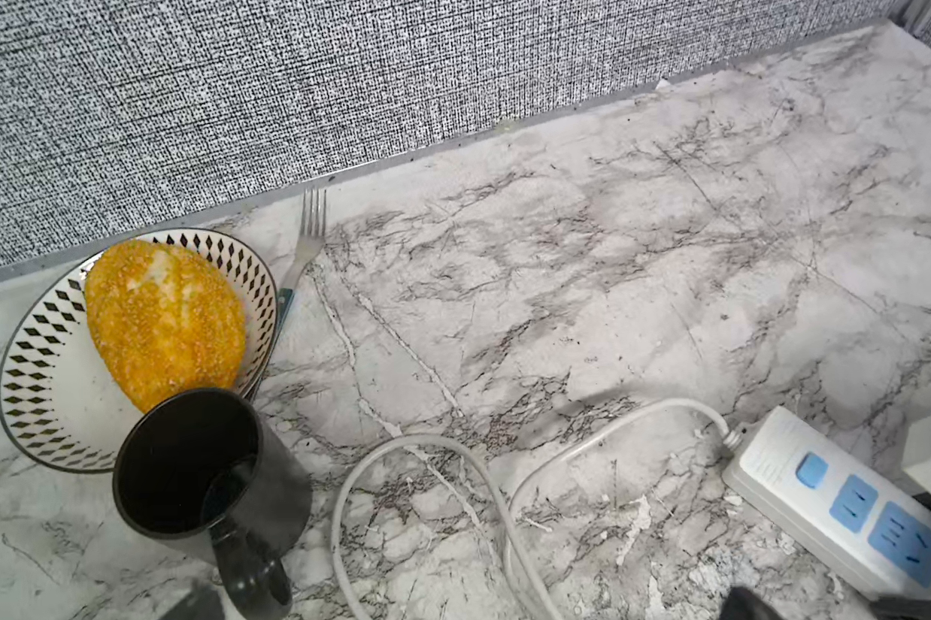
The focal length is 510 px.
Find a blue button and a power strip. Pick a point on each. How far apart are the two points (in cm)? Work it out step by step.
Blue button: pixel (811, 473), depth ≈ 31.2 cm
Power strip: pixel (890, 548), depth ≈ 29.2 cm
Gap across the image ≈ 4.8 cm
Depth gap = 31.2 − 29.2 = 2.0 cm
Straight-line distance = √(gap across the image² + depth gap²) = √(4.8² + 2.0²) = 5.2 cm
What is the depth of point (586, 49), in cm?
54.2
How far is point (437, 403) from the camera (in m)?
0.384
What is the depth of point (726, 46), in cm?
59.4
